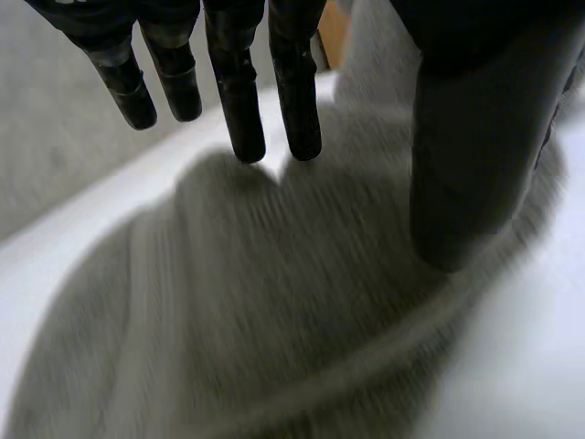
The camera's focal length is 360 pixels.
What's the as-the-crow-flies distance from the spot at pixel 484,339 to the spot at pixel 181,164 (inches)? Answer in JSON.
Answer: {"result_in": 20.1}
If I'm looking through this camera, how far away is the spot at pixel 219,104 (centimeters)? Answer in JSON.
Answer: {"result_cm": 91.7}
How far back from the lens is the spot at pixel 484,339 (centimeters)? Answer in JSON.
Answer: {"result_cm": 13.9}
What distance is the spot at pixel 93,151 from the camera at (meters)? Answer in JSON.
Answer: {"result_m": 0.672}
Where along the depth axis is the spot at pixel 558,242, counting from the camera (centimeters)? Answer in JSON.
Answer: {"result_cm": 16.4}
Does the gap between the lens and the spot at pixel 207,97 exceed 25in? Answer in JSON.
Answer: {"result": true}
